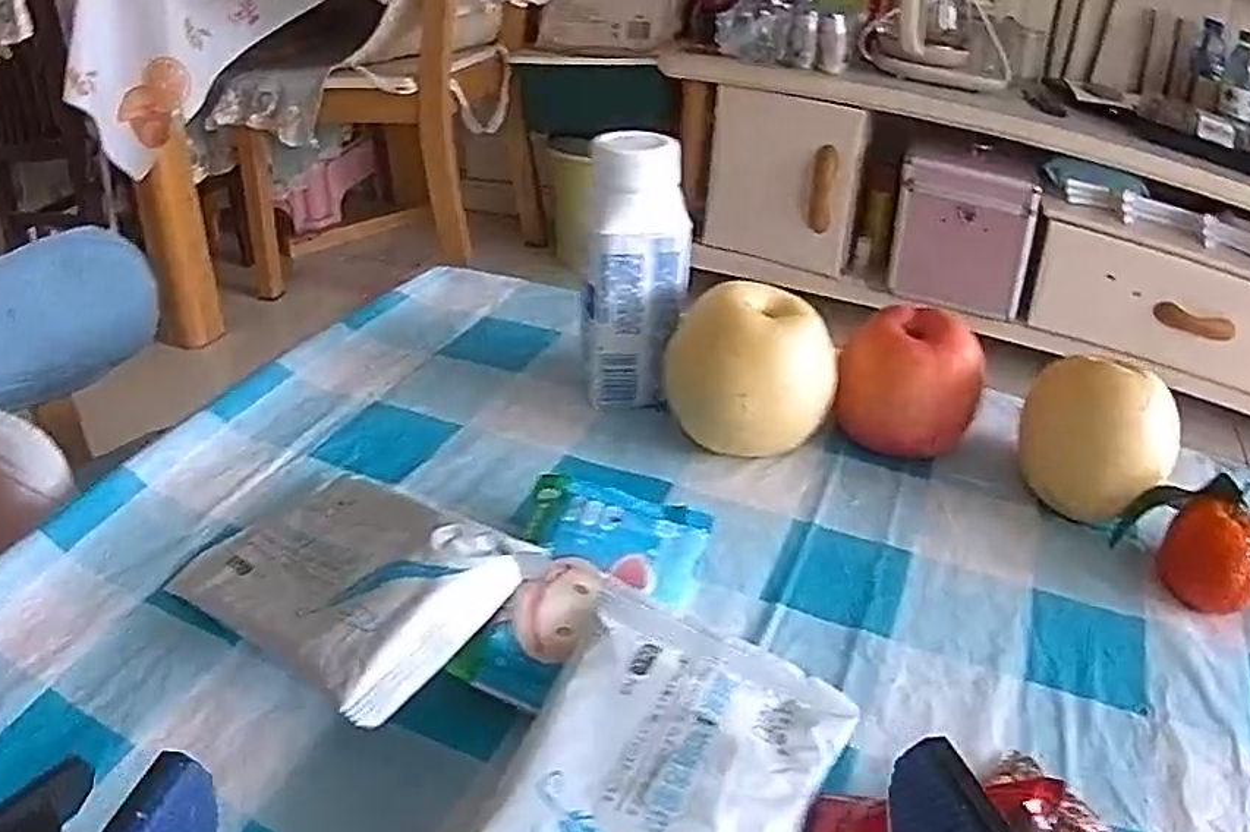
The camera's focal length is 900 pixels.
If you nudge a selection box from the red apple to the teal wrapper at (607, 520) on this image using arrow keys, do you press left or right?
Left
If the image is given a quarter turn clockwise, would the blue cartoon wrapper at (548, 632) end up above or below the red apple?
Above
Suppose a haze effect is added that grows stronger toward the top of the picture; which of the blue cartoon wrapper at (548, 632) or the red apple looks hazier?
The red apple
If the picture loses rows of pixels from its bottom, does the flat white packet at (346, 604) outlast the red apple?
No
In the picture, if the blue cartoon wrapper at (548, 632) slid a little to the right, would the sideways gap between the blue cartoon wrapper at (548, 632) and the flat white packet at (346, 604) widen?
Yes
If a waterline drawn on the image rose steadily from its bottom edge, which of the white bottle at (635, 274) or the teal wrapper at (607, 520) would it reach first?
The teal wrapper
